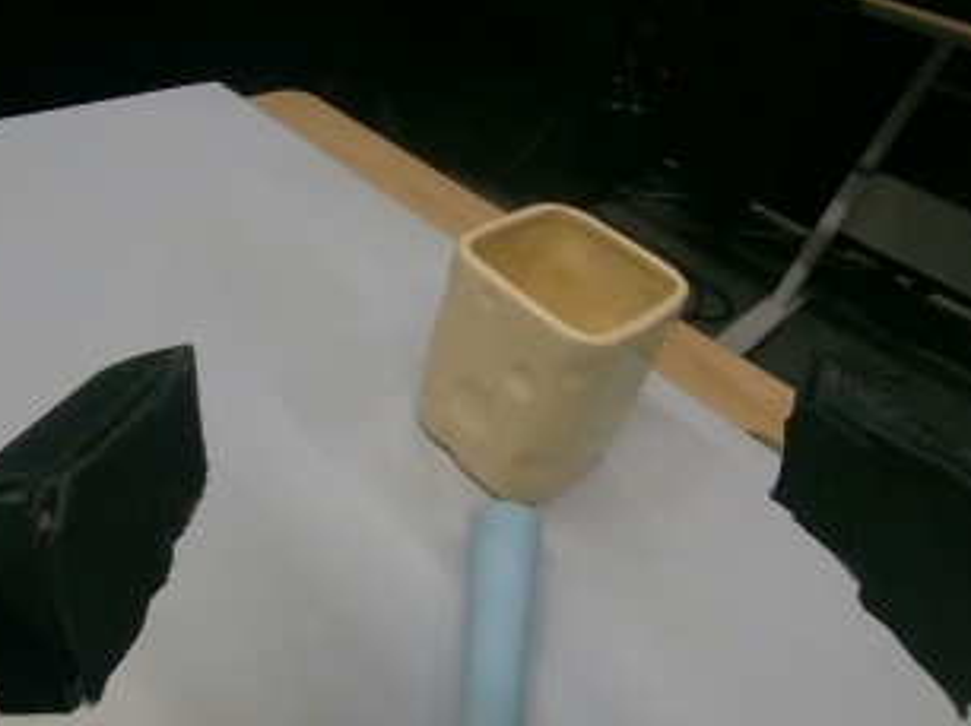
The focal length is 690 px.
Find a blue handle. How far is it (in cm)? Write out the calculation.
Location: (499, 610)
Endpoints: (469, 612), (532, 615)
Size in the image = √((532 - 469)² + (615 - 612)²) = 63 px
True size ≈ 2.4 cm
Depth = focal length × true size / size in the image = 690 × 2.4 / 63 = 26.3 cm
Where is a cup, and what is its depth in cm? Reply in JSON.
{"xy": [550, 350], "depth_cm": 26.6}
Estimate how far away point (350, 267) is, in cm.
45.0
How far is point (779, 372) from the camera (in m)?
1.541
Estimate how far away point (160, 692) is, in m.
0.241
